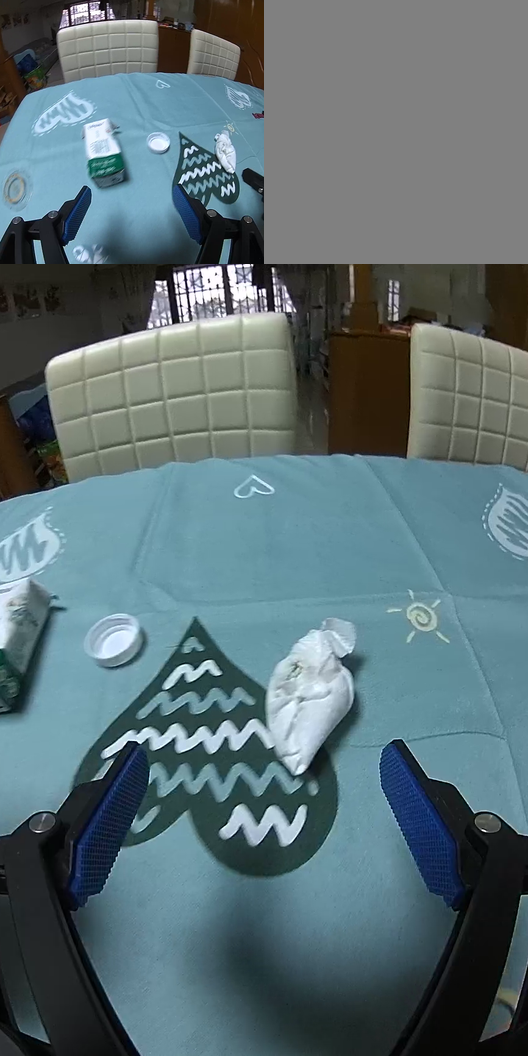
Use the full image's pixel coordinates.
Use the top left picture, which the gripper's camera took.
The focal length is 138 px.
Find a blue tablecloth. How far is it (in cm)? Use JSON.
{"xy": [154, 106], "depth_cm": 30.8}
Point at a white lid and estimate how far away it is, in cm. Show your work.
Position in the image: (158, 143)
Edges: (147, 137), (169, 147)
Apparent size = sqrt((169 - 147)^2 + (147 - 137)^2) = 24 px
True size ≈ 4.1 cm
Distance from the camera = focal length * true size / apparent size = 138 * 4.1 / 24 = 23.6 cm
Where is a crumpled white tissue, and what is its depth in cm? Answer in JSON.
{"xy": [226, 152], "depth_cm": 21.3}
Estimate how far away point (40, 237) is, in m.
0.049
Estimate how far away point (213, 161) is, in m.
0.226
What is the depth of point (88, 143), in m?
0.192
